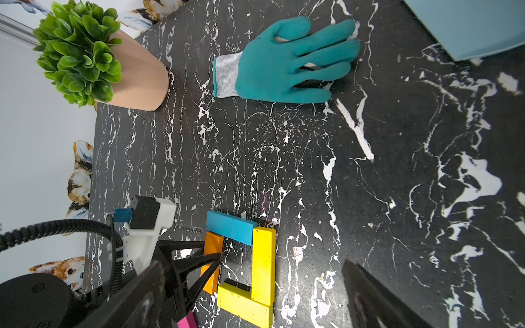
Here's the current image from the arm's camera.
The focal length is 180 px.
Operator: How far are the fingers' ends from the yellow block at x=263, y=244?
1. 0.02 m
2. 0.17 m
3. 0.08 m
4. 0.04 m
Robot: 2.
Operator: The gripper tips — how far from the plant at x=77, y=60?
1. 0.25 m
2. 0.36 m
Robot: 2.
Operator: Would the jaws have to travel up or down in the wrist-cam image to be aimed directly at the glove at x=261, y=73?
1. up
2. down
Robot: 1.
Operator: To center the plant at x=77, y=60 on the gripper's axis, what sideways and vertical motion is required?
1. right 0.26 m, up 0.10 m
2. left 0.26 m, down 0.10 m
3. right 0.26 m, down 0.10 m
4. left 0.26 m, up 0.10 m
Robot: 4.
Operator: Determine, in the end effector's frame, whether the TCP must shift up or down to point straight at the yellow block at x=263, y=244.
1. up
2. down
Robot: 2.
